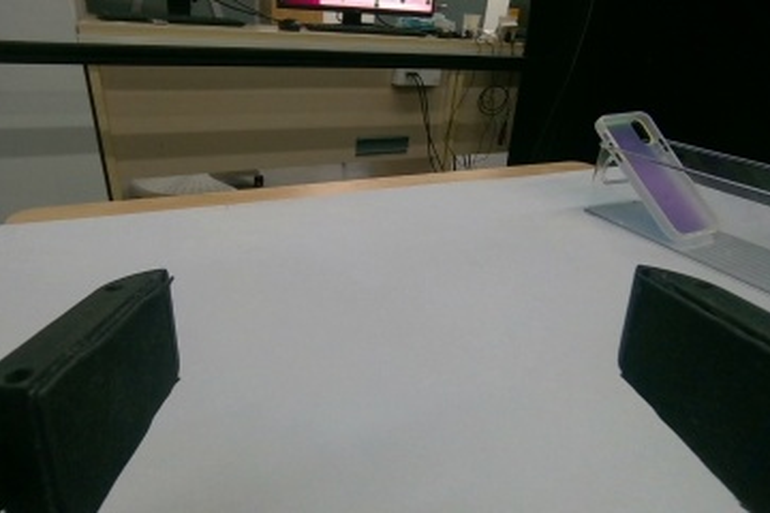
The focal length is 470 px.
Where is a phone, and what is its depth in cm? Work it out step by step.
Pixel: (634, 140)
Edge pixels: (616, 114), (699, 239)
Span in the image = √((699 − 616)² + (239 − 114)²) = 150 px
Physical span ≈ 15.0 cm
Depth = focal length × physical span / span in the image = 470 × 15.0 / 150 = 47.0 cm
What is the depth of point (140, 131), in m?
1.322
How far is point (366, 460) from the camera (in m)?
0.201
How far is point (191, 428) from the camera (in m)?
0.211
